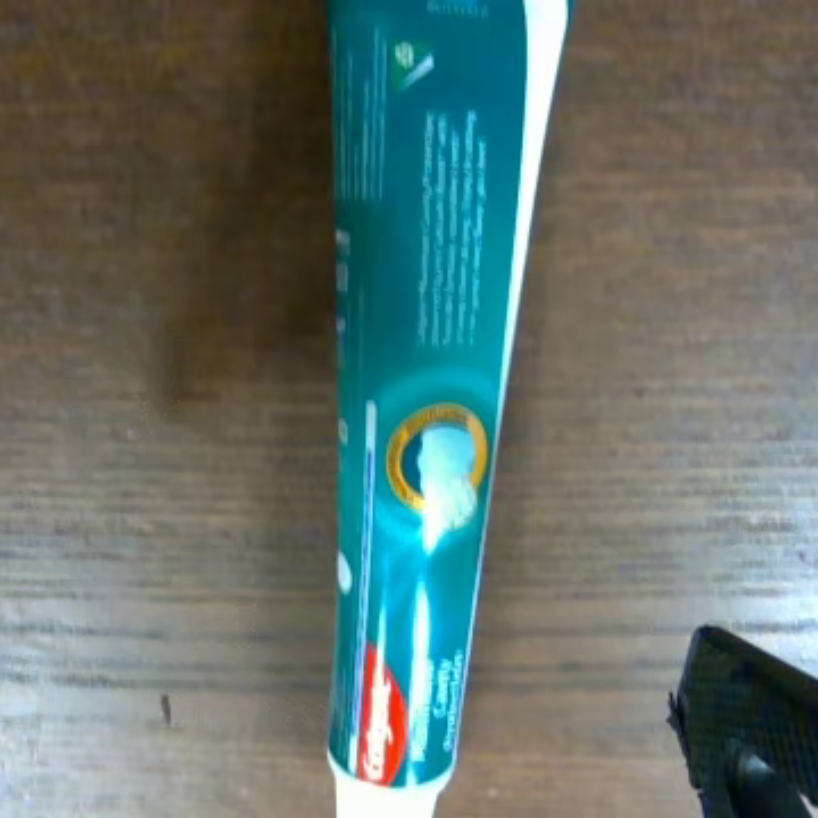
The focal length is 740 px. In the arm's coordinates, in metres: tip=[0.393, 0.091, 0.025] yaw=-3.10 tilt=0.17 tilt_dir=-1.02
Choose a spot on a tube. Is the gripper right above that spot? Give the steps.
Tube: pixel (446, 64)
Spot straight below the gripper: (333, 600)
Offset right in the picture ≈ 0.013 m
Offset up in the picture ≈ 0.075 m
Picture right, in the arm's axes = (cos(yaw), sin(yaw)) = (cos(-3.10), sin(-3.10)) = (-0.999, -0.042)
Picture up, in the arm's axes = (-sin(yaw), cos(yaw)) = (0.042, -0.999)
Move = offset right × picture right + offset up × picture up = 0.013 × (-0.999, -0.042) + 0.075 × (0.042, -0.999) = (-0.010, -0.075) m
Goal = tip + move = (0.393, 0.091) + (-0.010, -0.075) = (0.383, 0.016) m
Distance to move = √((-0.010)² + (-0.075)²) = 0.076 m
Lined up (within 0.02 m)? 0.076 ≥ 0.02, so no
